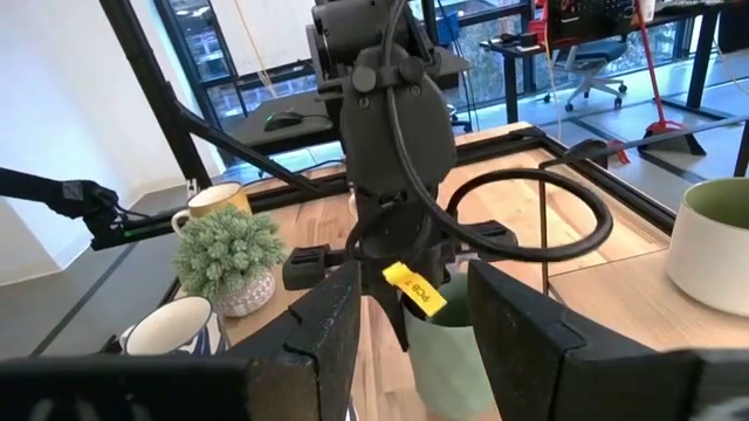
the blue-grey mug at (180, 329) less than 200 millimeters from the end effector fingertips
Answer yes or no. no
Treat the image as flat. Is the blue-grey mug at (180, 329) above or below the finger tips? below
